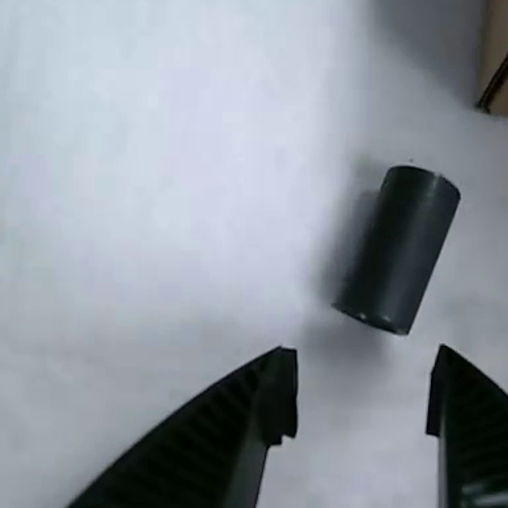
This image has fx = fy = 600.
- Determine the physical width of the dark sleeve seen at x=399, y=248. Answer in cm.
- ~1.9 centimeters.
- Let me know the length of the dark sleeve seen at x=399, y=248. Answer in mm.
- ~41 millimeters.
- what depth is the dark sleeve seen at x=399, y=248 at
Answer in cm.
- ~14.8 centimeters.
